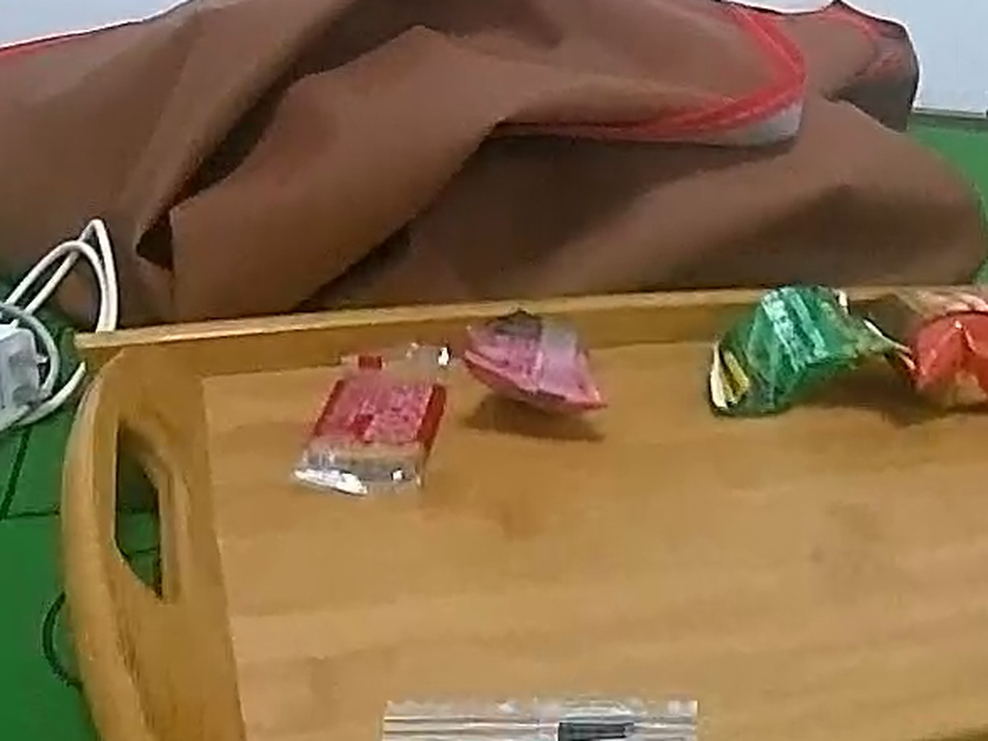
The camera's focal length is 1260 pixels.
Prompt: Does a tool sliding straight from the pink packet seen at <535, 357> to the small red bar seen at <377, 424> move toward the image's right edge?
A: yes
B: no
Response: B: no

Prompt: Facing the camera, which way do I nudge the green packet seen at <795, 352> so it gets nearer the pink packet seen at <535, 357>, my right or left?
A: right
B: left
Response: A: right

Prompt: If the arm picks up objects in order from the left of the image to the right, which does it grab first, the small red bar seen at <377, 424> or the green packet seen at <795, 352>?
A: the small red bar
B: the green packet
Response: A: the small red bar

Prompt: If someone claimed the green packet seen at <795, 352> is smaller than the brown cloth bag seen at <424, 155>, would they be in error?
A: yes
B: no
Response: B: no

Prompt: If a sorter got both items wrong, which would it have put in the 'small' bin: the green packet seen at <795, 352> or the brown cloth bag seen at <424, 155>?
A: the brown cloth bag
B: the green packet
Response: A: the brown cloth bag

